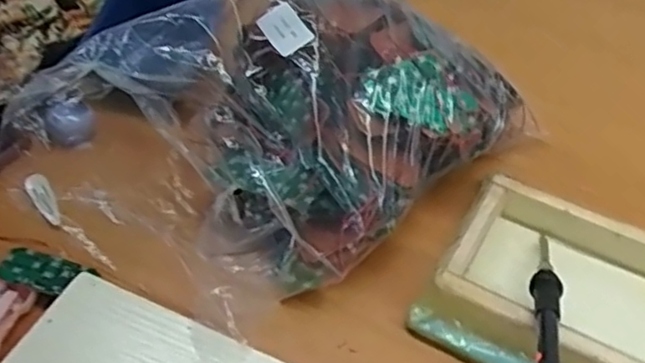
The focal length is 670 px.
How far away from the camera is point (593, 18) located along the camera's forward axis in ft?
2.753

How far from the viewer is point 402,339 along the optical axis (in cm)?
51.4

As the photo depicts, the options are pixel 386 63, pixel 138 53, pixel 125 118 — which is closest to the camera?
pixel 138 53

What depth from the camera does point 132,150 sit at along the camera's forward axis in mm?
639

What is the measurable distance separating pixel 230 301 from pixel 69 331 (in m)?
0.117

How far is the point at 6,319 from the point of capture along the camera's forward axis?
19.30 inches

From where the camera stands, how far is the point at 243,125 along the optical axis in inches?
21.13

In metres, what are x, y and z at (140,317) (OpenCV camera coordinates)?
(-0.125, 0.093, 0.454)

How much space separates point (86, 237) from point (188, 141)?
121 millimetres

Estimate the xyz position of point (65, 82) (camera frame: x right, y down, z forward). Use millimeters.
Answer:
(-183, -71, 469)

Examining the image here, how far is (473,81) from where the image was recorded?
591 mm

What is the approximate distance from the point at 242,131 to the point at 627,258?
32.7cm

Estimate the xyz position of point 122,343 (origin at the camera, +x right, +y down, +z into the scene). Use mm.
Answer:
(-134, 108, 442)

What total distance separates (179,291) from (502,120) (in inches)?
12.73

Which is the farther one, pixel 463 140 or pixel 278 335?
pixel 463 140

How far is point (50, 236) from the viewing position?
1.839 ft

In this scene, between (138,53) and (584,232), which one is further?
(584,232)

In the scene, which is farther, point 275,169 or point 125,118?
point 125,118

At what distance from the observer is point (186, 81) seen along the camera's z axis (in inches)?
20.23

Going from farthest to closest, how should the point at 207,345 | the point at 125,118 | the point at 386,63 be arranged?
the point at 125,118 > the point at 386,63 > the point at 207,345

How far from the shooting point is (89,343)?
1.449 feet

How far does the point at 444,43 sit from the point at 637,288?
26.0 cm

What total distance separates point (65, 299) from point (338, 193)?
0.218 meters
